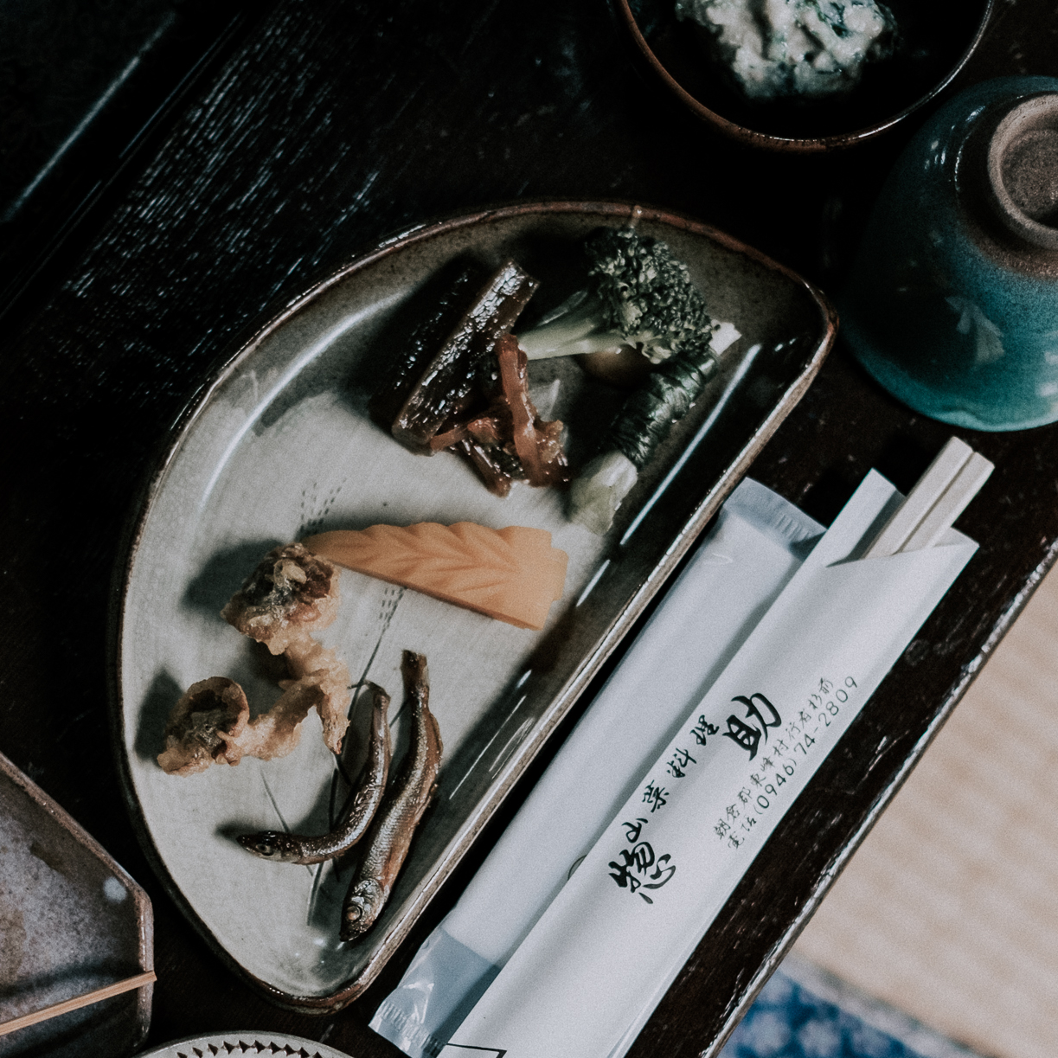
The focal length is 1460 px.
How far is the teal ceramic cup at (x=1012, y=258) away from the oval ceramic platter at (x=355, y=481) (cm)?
As the crow flies, the teal ceramic cup at (x=1012, y=258) to the oval ceramic platter at (x=355, y=481) is 15.4 centimetres.
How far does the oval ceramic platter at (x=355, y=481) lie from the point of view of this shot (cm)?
By my estimate, the oval ceramic platter at (x=355, y=481) is 35.6 centimetres from the camera.
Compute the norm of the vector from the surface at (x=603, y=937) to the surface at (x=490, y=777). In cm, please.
Taking depth into account, the surface at (x=603, y=937) and the surface at (x=490, y=777) are 4.6 centimetres apart.
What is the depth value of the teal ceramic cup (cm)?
The z-distance from the camera to the teal ceramic cup is 31.4 centimetres.
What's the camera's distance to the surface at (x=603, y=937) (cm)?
Along the camera's viewing axis, the surface at (x=603, y=937) is 34.8 centimetres out.
